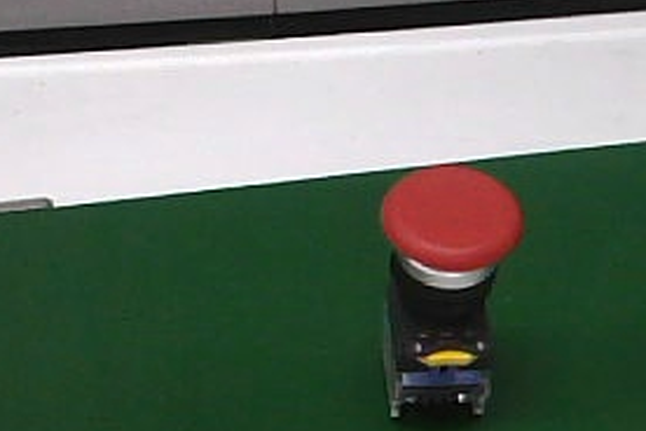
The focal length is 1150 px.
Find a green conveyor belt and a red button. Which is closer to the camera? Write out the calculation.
Green conveyor belt: at (69, 387), depth ≈ 36.4 cm
Red button: at (452, 221), depth ≈ 30.1 cm
Compare the depths: 30.1 < 36.4
Closer to the camera: red button
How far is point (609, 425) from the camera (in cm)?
36.1
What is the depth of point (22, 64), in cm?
57.5
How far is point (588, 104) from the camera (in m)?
0.570
